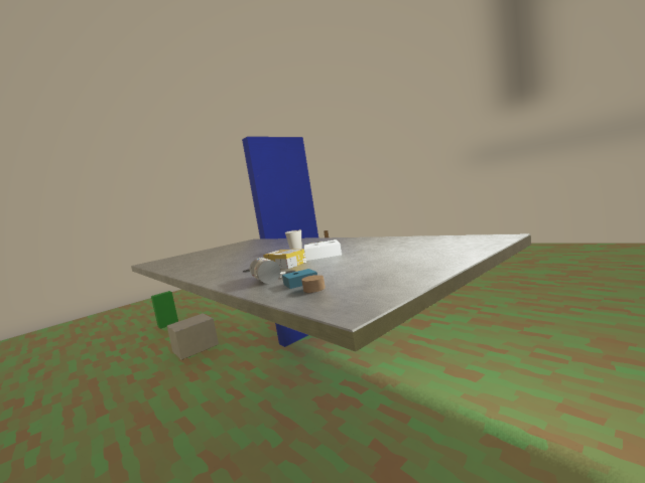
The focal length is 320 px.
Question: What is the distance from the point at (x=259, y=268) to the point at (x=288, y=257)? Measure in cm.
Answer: roughly 16.4 cm

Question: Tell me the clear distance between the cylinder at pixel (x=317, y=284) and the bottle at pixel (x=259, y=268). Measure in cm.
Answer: roughly 12.0 cm

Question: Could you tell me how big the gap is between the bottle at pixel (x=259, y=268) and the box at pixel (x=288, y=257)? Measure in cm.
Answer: roughly 6.7 cm

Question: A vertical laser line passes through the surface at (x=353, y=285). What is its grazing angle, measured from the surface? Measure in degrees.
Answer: roughly 90°

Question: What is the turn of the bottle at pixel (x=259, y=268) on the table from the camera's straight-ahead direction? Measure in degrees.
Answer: roughly 26°

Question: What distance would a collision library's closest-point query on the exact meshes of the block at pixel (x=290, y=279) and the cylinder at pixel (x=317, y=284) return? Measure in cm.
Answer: roughly 2.6 cm

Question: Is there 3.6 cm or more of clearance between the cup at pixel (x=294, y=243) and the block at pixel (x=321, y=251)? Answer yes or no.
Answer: yes

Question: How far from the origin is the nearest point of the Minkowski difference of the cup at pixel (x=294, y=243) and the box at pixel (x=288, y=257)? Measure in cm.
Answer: roughly 12.8 cm

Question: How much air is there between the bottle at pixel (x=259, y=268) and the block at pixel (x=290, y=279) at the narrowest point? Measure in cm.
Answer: roughly 4.1 cm

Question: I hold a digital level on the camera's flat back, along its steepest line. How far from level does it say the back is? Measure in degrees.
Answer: roughly 83°

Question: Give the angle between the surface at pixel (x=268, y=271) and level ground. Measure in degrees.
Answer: roughly 90°

